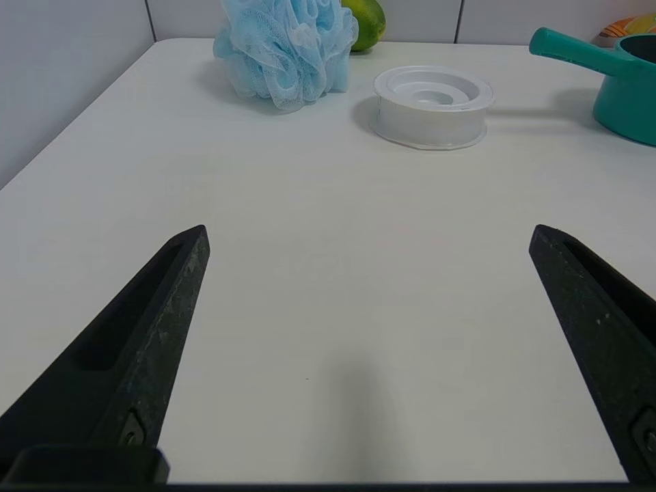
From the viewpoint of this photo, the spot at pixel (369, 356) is 21.5 centimeters away.
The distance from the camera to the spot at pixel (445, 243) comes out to 27.5 centimeters.
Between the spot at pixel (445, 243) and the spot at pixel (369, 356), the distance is 9.8 centimeters.
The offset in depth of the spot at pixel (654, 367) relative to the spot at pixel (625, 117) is -29.6 centimeters.
